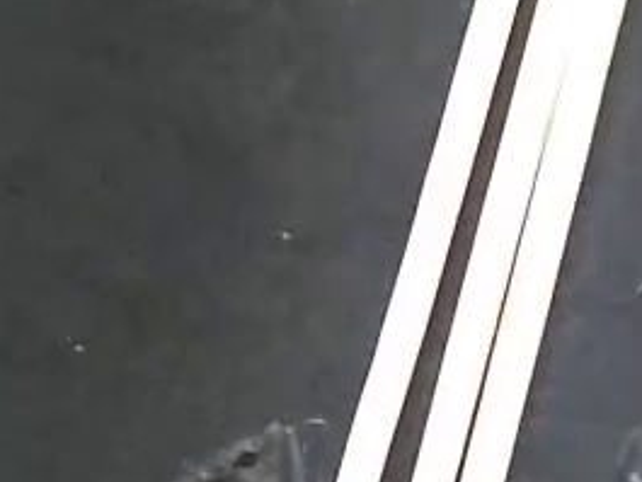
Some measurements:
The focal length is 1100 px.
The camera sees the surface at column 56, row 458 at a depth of 157 mm.
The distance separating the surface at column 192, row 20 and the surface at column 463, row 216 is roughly 47 mm.
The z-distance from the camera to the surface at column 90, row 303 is 158 mm.
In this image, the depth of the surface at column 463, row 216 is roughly 154 mm.
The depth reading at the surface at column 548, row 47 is 155 mm.
